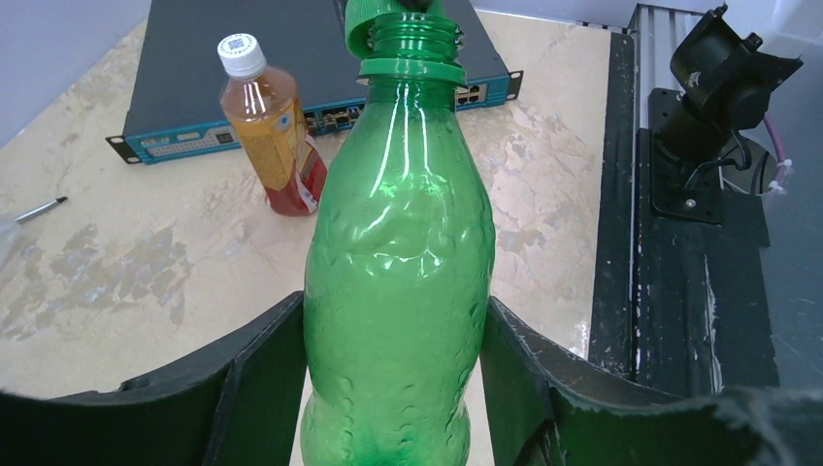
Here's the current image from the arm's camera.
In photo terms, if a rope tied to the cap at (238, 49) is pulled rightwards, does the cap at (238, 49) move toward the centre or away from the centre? toward the centre
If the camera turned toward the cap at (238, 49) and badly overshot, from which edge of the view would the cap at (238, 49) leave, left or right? right
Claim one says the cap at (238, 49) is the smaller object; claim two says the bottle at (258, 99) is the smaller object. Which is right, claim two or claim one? claim one
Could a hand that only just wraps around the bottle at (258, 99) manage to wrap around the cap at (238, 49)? yes
